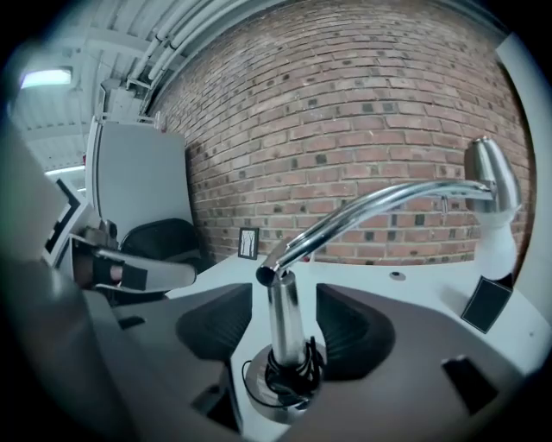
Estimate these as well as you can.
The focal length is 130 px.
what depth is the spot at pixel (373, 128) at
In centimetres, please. 33.7 cm
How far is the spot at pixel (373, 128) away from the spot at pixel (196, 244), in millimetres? 999 mm
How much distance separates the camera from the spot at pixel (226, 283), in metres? 0.437 m
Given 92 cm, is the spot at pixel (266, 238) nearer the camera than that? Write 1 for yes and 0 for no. 1
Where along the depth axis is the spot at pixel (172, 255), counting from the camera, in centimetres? 55.6 cm
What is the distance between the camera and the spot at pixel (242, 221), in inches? 25.7 in
